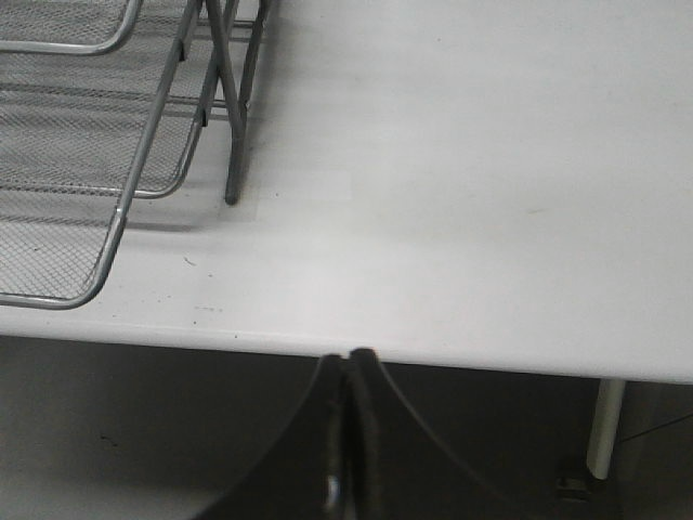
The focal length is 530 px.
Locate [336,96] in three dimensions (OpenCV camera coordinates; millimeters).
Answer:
(-6, -136, 484)

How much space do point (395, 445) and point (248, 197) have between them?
1.224 feet

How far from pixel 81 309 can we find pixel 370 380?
0.351 m

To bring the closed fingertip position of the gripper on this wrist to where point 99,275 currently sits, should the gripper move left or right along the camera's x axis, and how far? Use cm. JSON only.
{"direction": "left", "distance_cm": 13.1}

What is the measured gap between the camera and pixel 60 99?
468 mm

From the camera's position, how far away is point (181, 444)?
0.991 meters

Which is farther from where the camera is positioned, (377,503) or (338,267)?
(338,267)

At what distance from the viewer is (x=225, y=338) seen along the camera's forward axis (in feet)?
1.241

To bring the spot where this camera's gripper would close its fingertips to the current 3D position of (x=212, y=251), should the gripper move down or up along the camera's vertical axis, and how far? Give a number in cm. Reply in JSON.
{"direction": "up", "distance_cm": 2.9}

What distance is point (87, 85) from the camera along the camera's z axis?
1.558 feet

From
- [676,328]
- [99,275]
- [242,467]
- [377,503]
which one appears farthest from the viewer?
[242,467]

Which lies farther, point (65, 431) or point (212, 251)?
point (65, 431)

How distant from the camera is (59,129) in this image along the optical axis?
0.453 meters

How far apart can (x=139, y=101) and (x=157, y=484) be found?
0.783 metres

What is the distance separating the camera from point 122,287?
396mm

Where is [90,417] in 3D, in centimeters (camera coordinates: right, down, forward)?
(-47.7, 32.1, 101.6)

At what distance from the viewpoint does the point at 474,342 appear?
374 mm

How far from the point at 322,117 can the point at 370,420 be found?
41.5cm

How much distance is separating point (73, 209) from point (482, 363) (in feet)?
1.102

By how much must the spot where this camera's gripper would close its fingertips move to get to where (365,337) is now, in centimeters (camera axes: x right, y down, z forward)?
(1.3, 3.2, 26.0)

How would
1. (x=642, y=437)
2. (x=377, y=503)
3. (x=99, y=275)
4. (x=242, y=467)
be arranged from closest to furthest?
(x=377, y=503), (x=99, y=275), (x=642, y=437), (x=242, y=467)

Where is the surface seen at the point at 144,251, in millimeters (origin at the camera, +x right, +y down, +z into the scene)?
(-152, 3, 410)

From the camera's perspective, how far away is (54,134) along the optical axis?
1.476 ft

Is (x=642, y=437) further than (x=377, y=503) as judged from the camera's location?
Yes

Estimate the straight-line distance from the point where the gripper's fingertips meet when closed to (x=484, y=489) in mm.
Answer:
53

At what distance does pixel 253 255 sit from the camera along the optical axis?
0.408 metres

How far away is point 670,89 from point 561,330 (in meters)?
0.268
